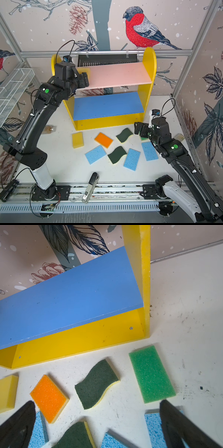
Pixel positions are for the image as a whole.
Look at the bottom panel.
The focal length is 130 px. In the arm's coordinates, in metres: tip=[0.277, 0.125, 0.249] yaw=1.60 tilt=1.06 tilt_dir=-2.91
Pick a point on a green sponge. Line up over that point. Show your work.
Green sponge: at (151, 373)
Going straight down, the gripper lands at: (131, 414)
Gap right in the picture: about 0.058 m
Gap up in the picture: about 0.075 m
Picture right, in the arm's axes = (cos(yaw), sin(yaw)) = (cos(1.60), sin(1.60)) = (-0.029, 1.000)
Picture up, in the arm's axes = (-sin(yaw), cos(yaw)) = (-1.000, -0.029)
Move = gap right * picture right + gap up * picture up = 0.058 * (-0.029, 1.000) + 0.075 * (-1.000, -0.029) = (-0.077, 0.056) m
Target = tip + move = (0.277, 0.125) + (-0.077, 0.056) = (0.200, 0.181) m
Length of the move = sqrt((-0.077)^2 + 0.056^2) = 0.095 m
Lined up before the move (within 0.02 m)? 0.095 >= 0.02, so no
